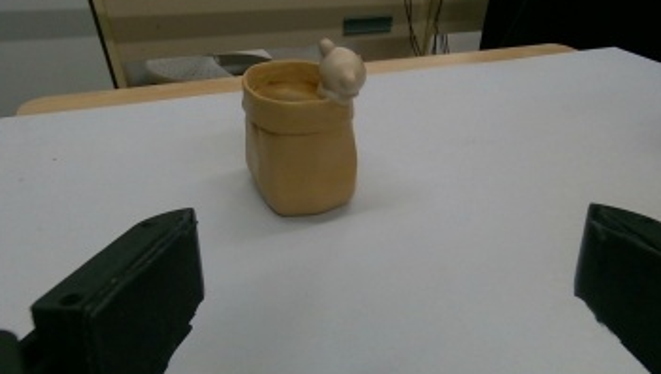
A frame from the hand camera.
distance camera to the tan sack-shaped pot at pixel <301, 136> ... 0.241 m
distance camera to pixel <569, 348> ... 0.195 m
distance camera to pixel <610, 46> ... 1.165 m
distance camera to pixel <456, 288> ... 0.225 m
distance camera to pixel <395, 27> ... 1.615 m
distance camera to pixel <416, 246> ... 0.252 m
